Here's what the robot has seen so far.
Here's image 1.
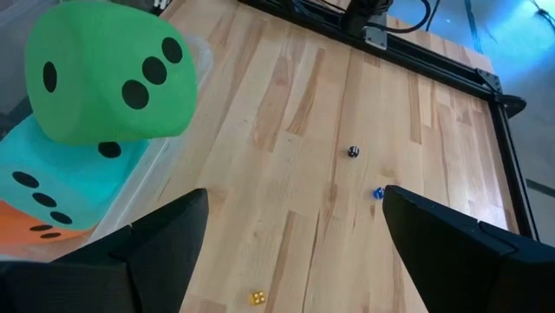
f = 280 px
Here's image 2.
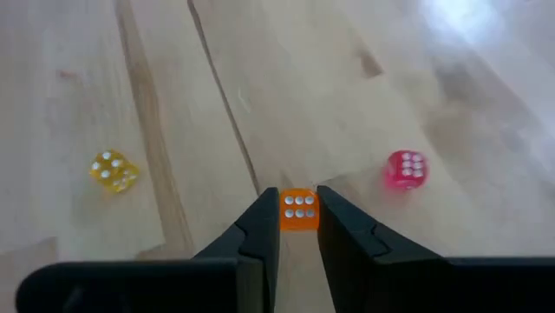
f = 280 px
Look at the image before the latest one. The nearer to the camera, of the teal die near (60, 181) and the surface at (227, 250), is the teal die near (60, 181).
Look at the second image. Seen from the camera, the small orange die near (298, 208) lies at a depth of 100 mm.
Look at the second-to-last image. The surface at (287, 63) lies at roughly 539 mm from the camera.
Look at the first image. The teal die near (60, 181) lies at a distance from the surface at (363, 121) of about 456 mm.
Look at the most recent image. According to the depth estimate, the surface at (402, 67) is 156 mm from the camera.
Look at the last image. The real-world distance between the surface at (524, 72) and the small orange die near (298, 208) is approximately 155 mm.
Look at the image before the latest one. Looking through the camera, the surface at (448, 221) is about 74 mm away.
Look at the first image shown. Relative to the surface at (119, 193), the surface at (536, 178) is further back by 1697 mm.
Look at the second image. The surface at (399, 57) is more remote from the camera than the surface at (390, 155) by 24 mm.
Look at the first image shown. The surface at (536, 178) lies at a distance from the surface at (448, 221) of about 2528 mm.
